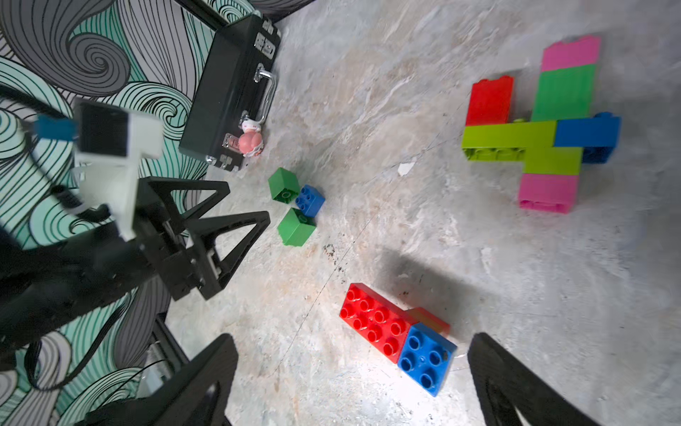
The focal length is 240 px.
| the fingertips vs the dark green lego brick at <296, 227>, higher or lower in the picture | lower |
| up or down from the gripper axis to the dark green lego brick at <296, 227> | down |
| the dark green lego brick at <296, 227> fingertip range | 0.24 meters |
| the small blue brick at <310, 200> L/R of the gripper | left |
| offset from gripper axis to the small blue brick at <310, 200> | 0.05 meters left and 0.05 meters down |
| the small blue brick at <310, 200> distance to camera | 0.33 meters |
